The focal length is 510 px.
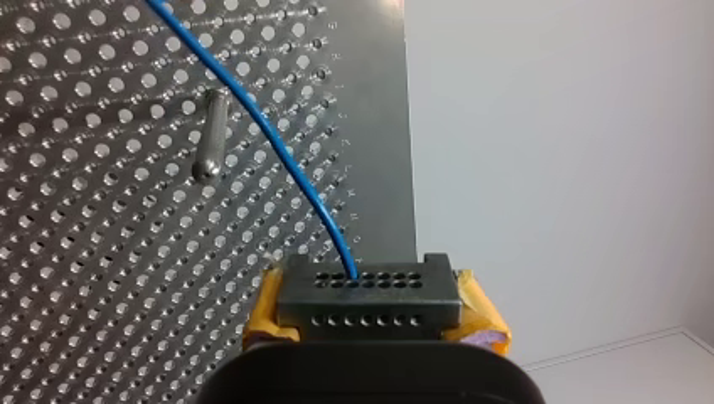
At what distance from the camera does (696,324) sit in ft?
4.993

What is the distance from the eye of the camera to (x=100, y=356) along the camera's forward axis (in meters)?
0.395

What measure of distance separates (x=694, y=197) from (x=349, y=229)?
1.293m

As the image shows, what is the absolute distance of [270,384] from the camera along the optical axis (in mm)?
75

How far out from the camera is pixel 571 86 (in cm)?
113.1

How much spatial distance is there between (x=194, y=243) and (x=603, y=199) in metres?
1.160

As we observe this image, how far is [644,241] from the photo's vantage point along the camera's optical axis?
1.355 meters

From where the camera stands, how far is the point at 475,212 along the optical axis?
120.7 centimetres

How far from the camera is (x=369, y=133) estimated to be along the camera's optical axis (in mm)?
374

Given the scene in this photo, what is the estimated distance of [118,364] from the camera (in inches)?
15.78

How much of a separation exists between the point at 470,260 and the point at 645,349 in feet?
2.075

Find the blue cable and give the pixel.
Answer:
(278, 152)

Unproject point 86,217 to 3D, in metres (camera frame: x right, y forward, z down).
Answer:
(-0.188, 0.352, 0.001)

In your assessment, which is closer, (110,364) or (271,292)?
(271,292)

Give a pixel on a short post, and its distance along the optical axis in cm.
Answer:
(209, 140), 23.2 cm

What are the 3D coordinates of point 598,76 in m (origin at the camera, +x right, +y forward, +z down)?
(0.535, 1.139, -0.313)

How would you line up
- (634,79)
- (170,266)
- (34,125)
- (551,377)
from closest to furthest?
(34,125) < (170,266) < (634,79) < (551,377)

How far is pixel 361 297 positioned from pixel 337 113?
26.7 centimetres

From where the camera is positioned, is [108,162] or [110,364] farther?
[110,364]
